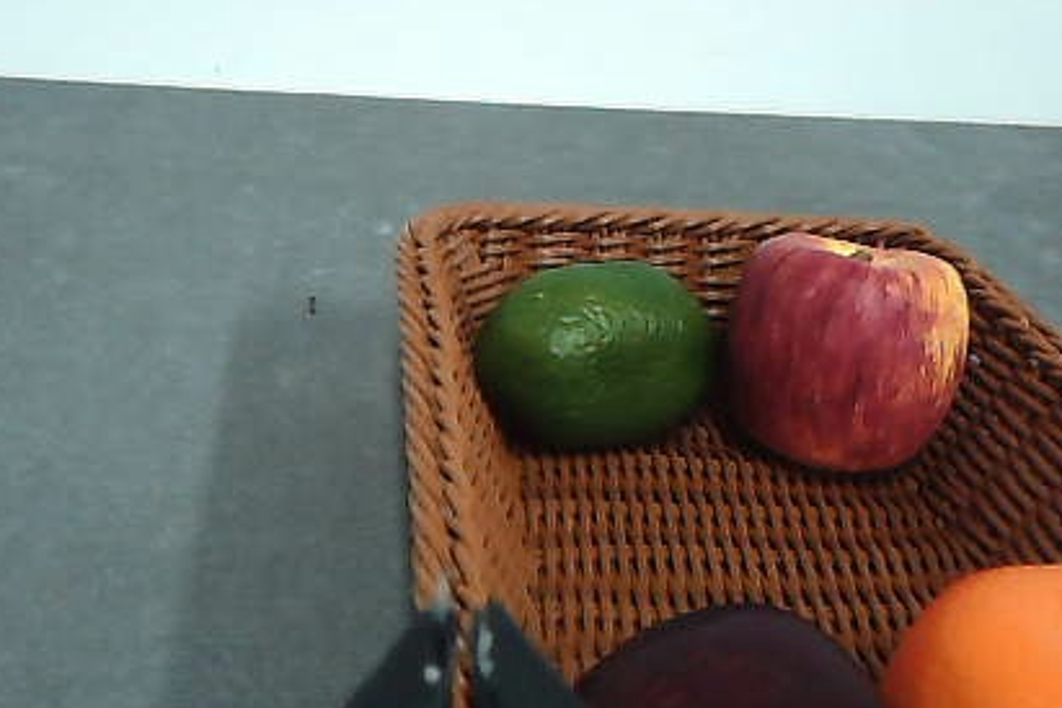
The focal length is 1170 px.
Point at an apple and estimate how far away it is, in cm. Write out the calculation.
Pixel: (843, 329)
Opposite edges: (729, 336), (961, 375)
Span in the image = sqrt((961 - 729)^2 + (375 - 336)^2) = 235 px
Actual span ≈ 6.7 cm
Depth = focal length * actual span / span in the image = 1170 * 6.7 / 235 = 33.4 cm
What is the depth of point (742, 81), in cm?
73.5
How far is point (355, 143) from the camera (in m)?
0.650
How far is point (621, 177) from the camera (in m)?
0.632
